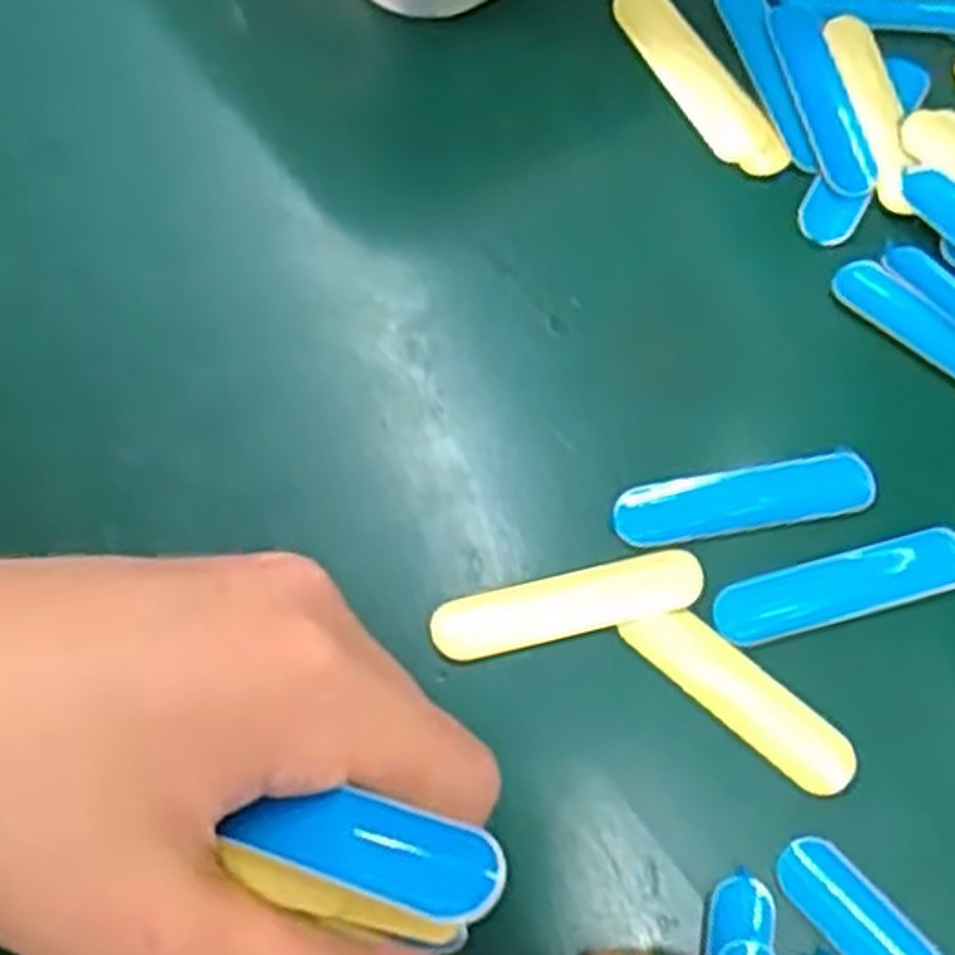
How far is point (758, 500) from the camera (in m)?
0.286
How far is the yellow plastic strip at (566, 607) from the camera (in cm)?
27.9
